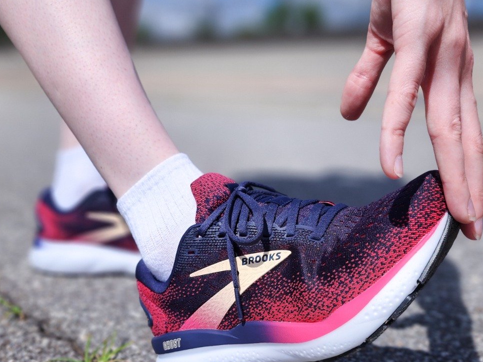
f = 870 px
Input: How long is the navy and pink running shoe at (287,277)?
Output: The longest measurement of the navy and pink running shoe at (287,277) is around 25.6 centimeters.
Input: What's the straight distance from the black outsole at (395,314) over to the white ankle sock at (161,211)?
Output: The 3D distance between the black outsole at (395,314) and the white ankle sock at (161,211) comes to 21.0 centimeters.
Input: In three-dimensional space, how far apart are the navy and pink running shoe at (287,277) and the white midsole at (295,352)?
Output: Between the navy and pink running shoe at (287,277) and the white midsole at (295,352), the distance is 5.9 centimeters.
